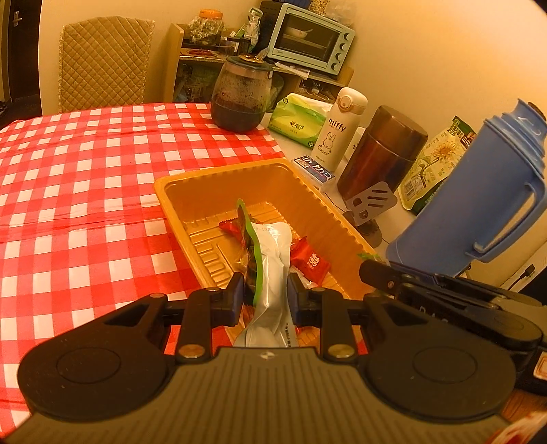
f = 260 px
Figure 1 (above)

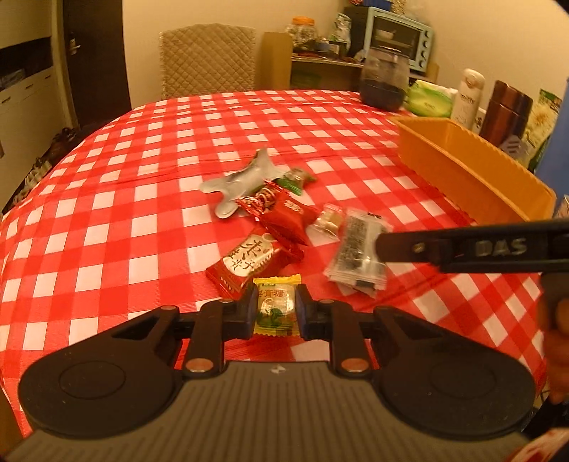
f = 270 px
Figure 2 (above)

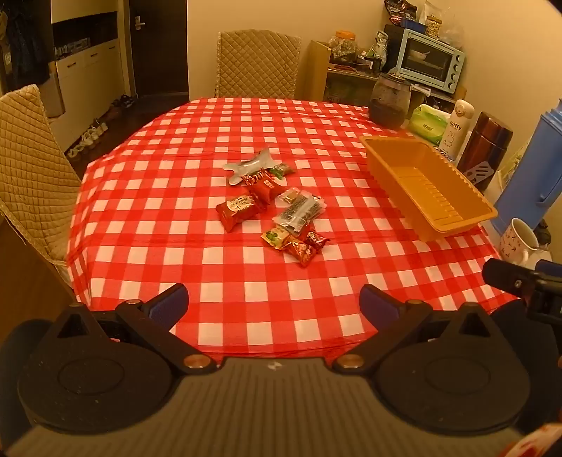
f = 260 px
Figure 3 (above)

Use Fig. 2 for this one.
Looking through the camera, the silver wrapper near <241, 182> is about 0.270 metres away.
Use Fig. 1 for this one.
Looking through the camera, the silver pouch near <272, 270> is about 0.143 metres away.
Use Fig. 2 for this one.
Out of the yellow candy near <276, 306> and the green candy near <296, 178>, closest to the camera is the yellow candy.
